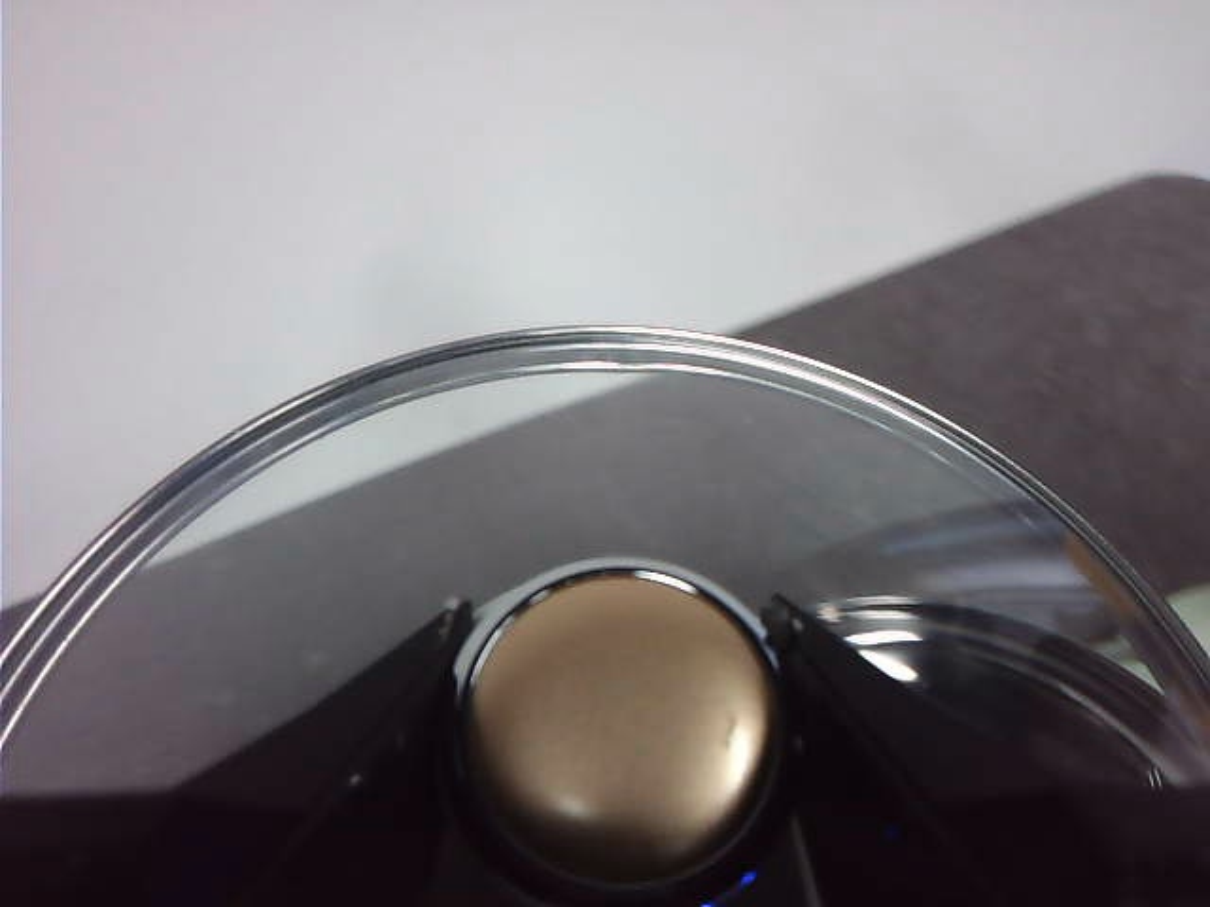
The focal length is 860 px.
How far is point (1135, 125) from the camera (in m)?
0.90
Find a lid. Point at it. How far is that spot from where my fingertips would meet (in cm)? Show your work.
Where the fingertips would meet: pixel (618, 628), depth ≈ 13.3 cm
Lid: pixel (174, 688), depth ≈ 63.5 cm
Forward = object depth - fingertip depth = 63.5 - 13.3 = 50.2 cm
Right of the fingertips ≈ -32.6 cm
Down from the fingertips ≈ 14.5 cm
Total distance = √(forward² + right² + down²) = √(50.2² + (-32.6)² + 14.5²) = 61.6 cm
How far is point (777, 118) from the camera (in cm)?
75.4
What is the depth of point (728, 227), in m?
0.80
